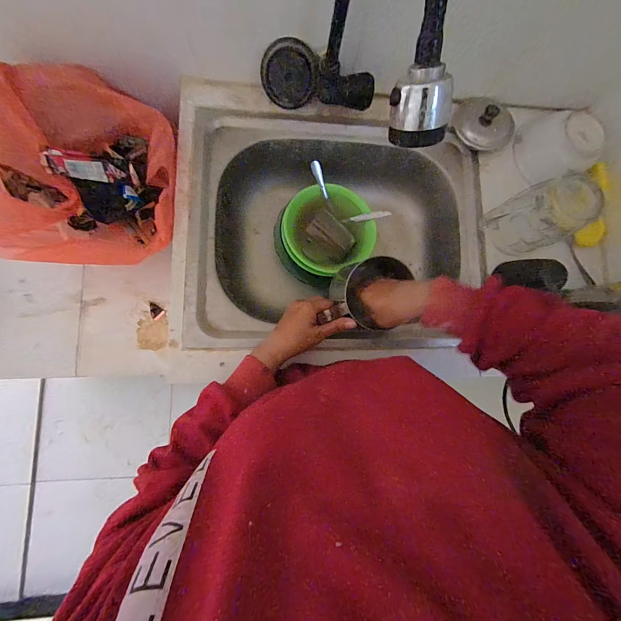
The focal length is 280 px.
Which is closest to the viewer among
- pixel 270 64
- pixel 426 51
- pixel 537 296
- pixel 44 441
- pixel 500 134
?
pixel 426 51

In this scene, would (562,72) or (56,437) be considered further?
(56,437)

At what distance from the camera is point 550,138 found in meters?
0.48

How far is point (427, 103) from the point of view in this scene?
0.23 meters

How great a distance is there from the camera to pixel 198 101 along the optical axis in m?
0.47

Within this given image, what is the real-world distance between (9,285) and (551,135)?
0.99m

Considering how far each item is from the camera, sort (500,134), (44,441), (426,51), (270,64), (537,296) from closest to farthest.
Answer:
(426,51), (537,296), (270,64), (500,134), (44,441)

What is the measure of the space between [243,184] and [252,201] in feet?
0.13

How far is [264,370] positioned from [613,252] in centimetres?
63.7

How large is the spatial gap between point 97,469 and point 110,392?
30.9 centimetres

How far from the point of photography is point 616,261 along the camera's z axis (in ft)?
1.64

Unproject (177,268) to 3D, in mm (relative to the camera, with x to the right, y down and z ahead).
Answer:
(-204, -65, 432)

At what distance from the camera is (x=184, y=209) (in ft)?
1.46

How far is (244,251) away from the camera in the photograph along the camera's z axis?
561 millimetres

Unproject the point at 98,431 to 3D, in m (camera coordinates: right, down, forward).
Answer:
(-0.884, 0.503, 1.176)

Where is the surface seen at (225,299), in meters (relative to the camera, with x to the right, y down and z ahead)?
(-0.136, -0.017, 0.449)

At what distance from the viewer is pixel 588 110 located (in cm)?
46.4

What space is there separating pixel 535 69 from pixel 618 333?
51.7 cm

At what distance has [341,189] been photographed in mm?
531

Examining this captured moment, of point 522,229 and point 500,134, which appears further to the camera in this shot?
point 500,134

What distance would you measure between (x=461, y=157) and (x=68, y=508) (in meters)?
1.72

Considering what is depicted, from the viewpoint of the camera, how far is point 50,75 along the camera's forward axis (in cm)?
42.2
